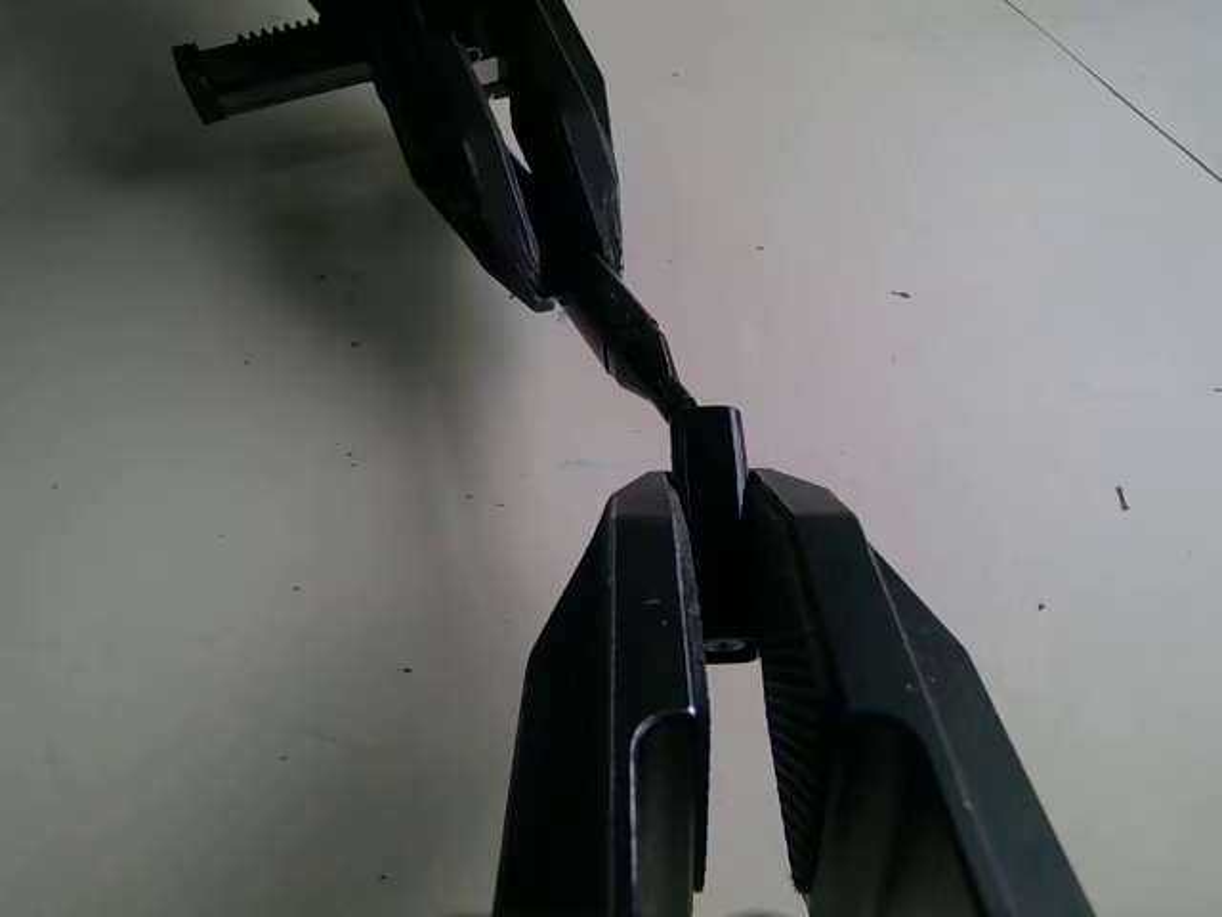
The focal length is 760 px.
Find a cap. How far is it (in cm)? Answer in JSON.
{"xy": [711, 476], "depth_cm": 9.7}
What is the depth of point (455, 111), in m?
0.14
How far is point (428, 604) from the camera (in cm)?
13.0
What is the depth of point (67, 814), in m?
0.11
